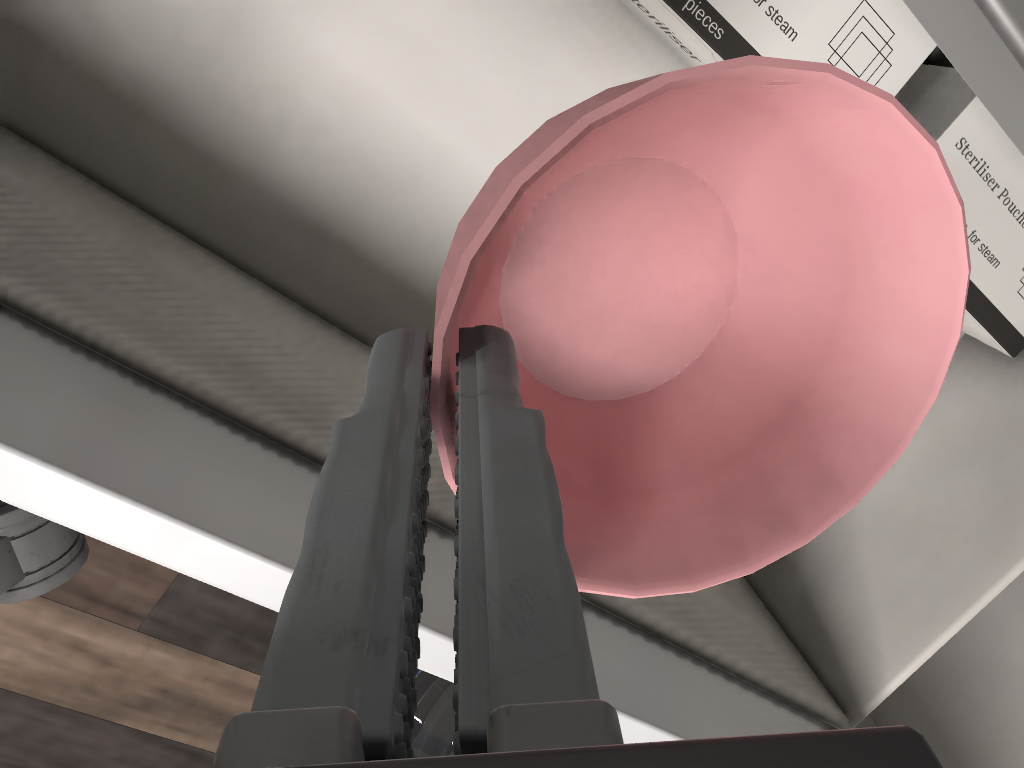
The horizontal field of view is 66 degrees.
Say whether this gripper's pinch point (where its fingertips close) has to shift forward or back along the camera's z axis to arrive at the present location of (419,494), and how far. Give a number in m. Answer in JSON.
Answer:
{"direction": "back", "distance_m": 0.053}

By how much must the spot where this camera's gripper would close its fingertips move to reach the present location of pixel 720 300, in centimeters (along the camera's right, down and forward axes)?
(7.1, -1.9, 4.8)

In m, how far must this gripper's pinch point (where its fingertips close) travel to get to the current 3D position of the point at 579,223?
0.054

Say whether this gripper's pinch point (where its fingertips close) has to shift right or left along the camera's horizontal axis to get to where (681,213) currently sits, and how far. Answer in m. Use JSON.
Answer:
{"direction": "right", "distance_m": 0.058}

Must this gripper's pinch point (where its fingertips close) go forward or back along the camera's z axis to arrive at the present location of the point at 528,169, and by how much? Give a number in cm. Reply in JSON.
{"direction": "back", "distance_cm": 3.5}

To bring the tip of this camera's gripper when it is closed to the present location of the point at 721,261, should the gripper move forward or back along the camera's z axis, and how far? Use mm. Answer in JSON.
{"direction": "forward", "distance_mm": 42}

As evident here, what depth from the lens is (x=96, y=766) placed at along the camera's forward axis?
136.1 centimetres

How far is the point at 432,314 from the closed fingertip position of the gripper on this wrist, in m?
0.296

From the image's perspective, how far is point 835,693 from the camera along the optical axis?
19.58 inches

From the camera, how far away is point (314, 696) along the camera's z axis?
0.255ft

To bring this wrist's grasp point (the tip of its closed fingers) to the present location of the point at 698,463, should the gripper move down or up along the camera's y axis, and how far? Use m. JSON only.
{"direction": "down", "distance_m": 0.026}

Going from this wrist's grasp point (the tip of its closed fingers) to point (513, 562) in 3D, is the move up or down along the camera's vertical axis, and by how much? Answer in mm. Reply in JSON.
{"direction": "down", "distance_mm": 26}

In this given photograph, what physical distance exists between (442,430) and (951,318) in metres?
0.115

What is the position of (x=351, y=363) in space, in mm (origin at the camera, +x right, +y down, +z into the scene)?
(-85, -11, 418)

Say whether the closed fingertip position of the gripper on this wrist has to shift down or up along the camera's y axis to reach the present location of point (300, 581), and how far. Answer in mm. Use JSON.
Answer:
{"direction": "down", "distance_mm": 28}

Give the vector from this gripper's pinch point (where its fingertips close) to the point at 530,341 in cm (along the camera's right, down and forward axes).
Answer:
(1.9, -0.7, 3.8)

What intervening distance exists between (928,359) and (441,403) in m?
0.114

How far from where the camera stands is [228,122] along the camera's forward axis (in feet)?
1.281

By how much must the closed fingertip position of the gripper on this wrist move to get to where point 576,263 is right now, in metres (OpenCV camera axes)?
(0.031, -0.026, 0.032)

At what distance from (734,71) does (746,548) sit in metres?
0.113
